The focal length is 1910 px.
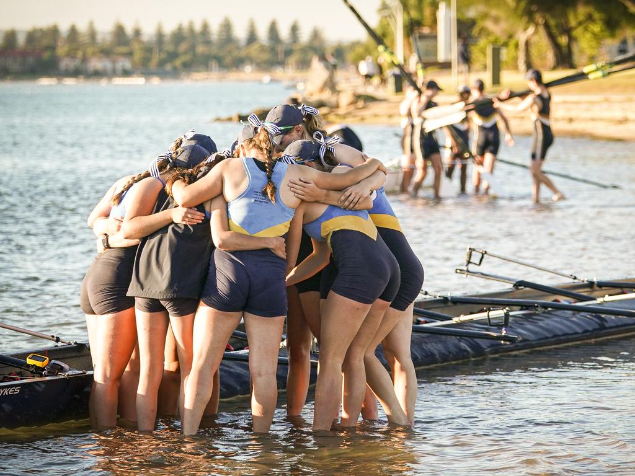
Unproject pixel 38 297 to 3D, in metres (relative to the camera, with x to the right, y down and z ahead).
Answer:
(-2.97, 0.64, 20.30)

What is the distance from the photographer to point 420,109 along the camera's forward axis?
32.5 meters

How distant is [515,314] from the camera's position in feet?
53.4

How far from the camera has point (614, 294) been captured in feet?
59.8

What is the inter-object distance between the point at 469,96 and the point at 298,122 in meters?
22.9

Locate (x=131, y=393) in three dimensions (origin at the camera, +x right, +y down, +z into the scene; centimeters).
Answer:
(-111, 93, 1138)

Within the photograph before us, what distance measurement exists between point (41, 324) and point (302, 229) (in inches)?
304

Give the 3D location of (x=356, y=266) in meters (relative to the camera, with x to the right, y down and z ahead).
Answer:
(0.21, 0.15, 10.24)

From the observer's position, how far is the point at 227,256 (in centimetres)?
1003

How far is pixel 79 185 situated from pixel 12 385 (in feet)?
113

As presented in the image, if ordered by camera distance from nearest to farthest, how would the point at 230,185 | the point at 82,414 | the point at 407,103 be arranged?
the point at 230,185, the point at 82,414, the point at 407,103

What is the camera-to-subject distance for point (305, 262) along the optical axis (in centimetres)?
1071

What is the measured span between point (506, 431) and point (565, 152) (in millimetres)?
42297

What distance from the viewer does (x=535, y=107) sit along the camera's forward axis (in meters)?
30.6

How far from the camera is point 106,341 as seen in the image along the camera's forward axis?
426 inches

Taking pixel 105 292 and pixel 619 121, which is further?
pixel 619 121

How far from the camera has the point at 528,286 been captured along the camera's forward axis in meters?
16.2

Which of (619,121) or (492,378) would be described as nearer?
(492,378)

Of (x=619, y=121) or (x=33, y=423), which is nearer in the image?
(x=33, y=423)

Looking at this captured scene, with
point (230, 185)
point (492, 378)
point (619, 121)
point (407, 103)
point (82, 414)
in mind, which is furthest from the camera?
point (619, 121)

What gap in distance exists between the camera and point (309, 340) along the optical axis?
11.6 m

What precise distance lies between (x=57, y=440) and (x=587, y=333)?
19.9ft

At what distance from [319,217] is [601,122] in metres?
53.1
